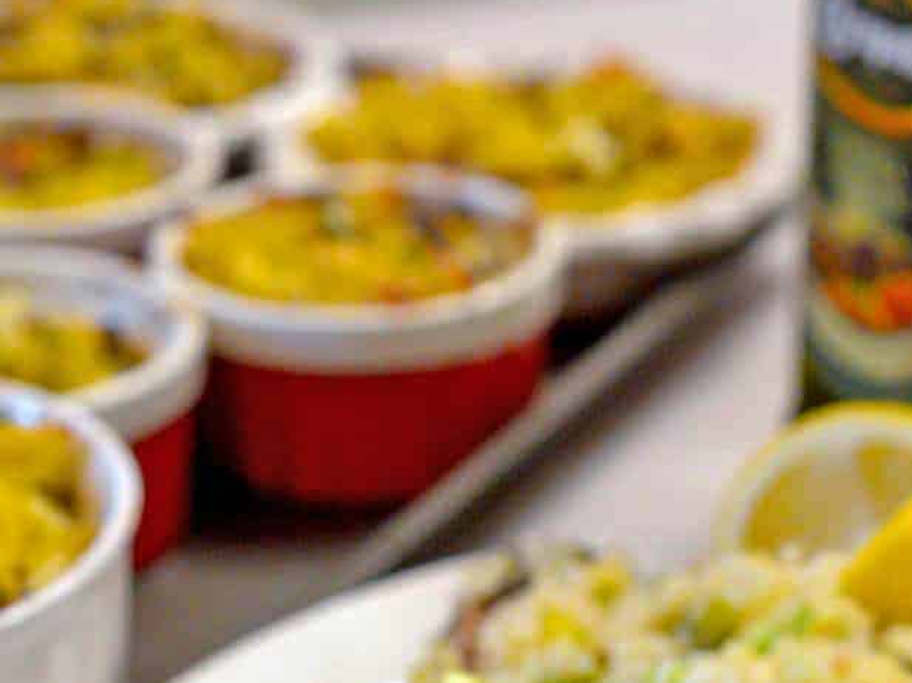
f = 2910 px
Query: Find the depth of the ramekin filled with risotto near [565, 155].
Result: 27.6 inches
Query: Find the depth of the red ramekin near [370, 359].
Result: 23.6 inches
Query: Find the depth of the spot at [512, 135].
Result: 27.9 inches
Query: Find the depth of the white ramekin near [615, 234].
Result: 26.1 inches
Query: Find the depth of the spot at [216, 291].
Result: 23.9 inches
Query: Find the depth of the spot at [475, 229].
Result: 25.4 inches
